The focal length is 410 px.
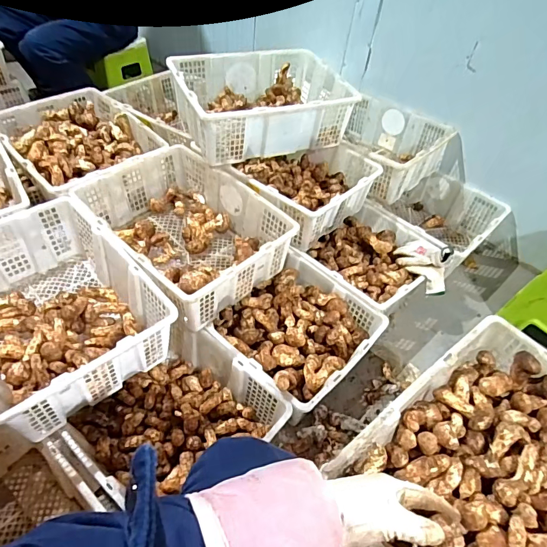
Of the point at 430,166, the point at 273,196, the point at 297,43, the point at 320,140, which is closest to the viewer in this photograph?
the point at 273,196

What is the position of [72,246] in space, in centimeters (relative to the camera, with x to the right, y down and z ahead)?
(-52.8, -7.2, 108.3)

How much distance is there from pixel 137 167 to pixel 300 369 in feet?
2.355

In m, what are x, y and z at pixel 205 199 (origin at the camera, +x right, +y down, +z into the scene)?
(-0.205, -0.224, 1.240)

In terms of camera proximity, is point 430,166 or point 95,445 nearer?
point 95,445

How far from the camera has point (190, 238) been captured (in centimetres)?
112.5

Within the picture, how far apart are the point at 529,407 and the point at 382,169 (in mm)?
799

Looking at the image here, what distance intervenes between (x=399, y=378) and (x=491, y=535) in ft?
1.848

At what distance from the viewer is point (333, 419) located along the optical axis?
3.322 feet

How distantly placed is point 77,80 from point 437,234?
5.114ft

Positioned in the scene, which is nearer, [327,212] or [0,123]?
[327,212]

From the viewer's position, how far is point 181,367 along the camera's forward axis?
40.99 inches

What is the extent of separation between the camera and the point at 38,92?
77.45 inches

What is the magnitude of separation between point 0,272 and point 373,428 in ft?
3.015

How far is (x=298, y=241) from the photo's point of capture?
116.8 cm

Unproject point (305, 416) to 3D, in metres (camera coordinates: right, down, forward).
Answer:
(0.078, 0.352, 1.015)

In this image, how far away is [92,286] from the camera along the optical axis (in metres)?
1.041

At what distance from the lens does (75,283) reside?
103.8 centimetres

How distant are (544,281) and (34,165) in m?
1.454

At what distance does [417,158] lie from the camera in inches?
49.42

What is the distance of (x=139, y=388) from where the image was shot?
1.000 metres

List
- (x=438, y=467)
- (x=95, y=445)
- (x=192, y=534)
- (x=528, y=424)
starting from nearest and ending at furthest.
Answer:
(x=192, y=534) < (x=438, y=467) < (x=528, y=424) < (x=95, y=445)

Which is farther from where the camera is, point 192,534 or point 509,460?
point 509,460
